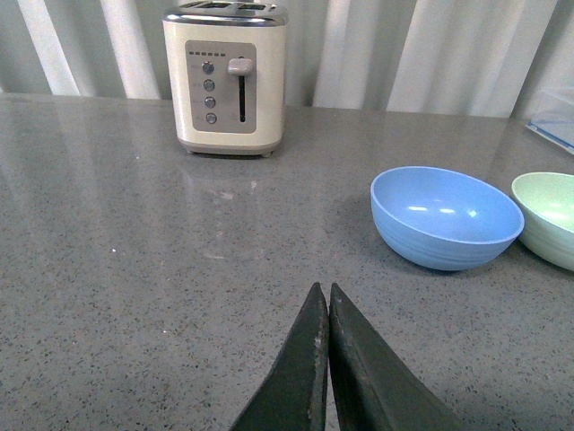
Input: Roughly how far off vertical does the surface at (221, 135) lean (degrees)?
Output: 1
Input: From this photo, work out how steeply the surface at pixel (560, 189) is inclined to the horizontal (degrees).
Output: 64
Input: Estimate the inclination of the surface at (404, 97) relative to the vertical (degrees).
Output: 5
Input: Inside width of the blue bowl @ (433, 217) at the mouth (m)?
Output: 0.126
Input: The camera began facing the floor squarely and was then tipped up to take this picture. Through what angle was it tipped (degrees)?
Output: 57
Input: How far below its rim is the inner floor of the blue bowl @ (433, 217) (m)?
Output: 0.047
